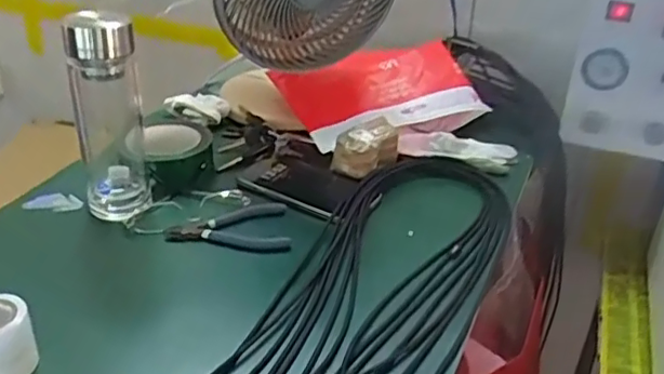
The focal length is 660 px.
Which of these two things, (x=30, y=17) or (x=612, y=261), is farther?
(x=30, y=17)

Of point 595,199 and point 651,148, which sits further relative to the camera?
point 595,199

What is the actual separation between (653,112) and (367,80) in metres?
0.392

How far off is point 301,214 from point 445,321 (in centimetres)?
20.7

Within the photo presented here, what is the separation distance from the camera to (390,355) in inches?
21.48

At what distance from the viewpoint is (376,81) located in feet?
2.917

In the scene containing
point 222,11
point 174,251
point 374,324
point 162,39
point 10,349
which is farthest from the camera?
point 162,39

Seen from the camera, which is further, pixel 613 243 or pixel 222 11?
pixel 613 243

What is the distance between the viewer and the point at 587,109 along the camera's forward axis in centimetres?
89.8

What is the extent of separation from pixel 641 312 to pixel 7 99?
155.9cm

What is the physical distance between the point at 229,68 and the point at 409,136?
33.3 centimetres

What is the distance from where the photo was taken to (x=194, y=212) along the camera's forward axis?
69.4 centimetres

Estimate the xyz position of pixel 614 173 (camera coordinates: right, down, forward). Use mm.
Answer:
(425, -20, 997)

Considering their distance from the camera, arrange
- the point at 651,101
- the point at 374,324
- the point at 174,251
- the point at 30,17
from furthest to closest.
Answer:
the point at 30,17 → the point at 651,101 → the point at 174,251 → the point at 374,324

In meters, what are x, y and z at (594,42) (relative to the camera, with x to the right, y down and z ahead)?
(0.356, -0.196, 0.900)

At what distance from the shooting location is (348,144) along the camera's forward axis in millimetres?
769

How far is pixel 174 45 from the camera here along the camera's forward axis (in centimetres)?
134.6

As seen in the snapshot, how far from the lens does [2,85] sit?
1701 millimetres

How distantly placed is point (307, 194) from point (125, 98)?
0.756 ft

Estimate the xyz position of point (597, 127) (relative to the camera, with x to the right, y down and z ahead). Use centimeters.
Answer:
(36.1, -8.2, 90.2)

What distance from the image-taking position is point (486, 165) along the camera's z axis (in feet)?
2.645

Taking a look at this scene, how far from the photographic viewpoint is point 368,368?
0.531 m

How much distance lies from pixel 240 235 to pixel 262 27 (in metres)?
0.282
